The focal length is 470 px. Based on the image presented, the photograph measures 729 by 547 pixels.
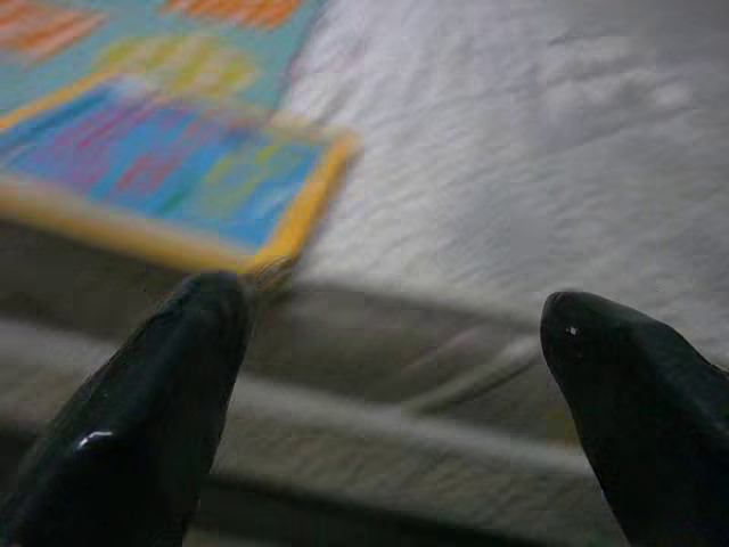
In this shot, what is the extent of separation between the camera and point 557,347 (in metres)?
0.096

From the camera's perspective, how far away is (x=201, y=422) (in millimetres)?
75

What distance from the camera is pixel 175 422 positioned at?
65 mm

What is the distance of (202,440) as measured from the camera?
0.253 feet

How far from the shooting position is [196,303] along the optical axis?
0.263 feet

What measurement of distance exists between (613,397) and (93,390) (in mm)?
78

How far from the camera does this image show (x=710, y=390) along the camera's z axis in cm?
6.2

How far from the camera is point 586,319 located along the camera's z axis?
8.5 cm

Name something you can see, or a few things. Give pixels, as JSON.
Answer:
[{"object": "book", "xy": [194, 172]}]

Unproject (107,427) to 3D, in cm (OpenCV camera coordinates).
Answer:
(-3.1, 1.9, 5.6)

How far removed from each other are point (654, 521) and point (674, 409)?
20 mm

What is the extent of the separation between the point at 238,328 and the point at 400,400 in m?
0.129

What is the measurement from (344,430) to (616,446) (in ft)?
0.490

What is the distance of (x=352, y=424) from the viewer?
209 mm

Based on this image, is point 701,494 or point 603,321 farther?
point 603,321

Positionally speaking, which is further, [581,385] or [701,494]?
[581,385]

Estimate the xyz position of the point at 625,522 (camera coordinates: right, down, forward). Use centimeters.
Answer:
(4.2, 4.0, 7.4)

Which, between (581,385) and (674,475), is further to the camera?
(581,385)
